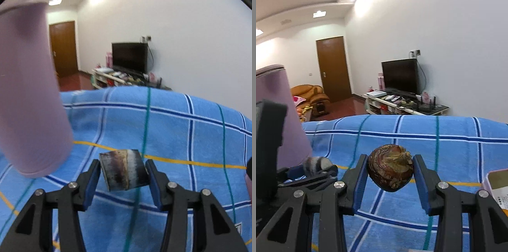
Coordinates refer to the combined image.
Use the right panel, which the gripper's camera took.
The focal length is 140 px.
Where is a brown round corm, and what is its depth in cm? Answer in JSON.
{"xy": [391, 174], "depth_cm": 10.1}
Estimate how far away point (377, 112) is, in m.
2.33
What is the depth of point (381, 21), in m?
1.96
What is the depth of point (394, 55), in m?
2.01
